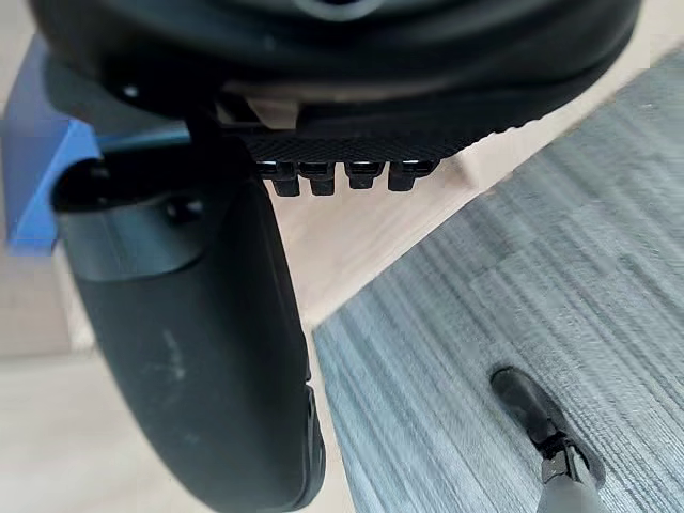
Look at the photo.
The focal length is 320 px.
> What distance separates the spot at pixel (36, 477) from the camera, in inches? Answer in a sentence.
The camera sees the spot at pixel (36, 477) at a depth of 10.7 in.
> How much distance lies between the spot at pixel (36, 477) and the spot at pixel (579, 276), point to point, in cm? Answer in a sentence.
The spot at pixel (579, 276) lies at a distance from the spot at pixel (36, 477) of about 69.5 cm.
